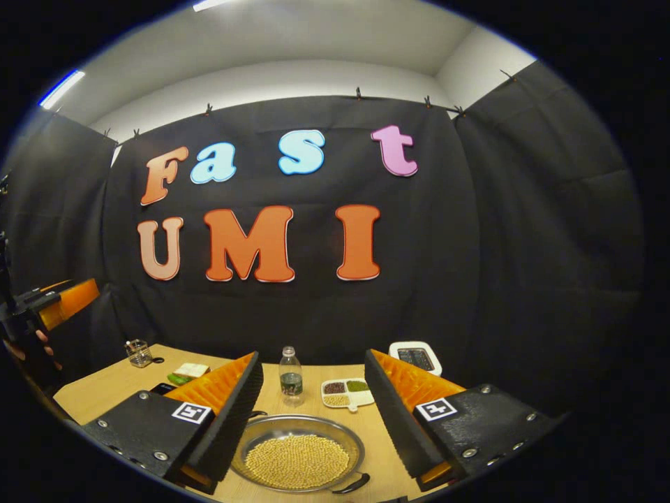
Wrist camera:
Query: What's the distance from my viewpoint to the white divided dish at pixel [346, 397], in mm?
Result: I'd estimate 492 millimetres.
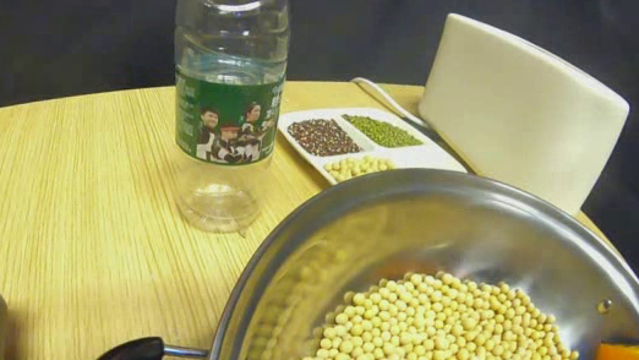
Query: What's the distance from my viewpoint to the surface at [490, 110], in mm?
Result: I'd estimate 373 millimetres.
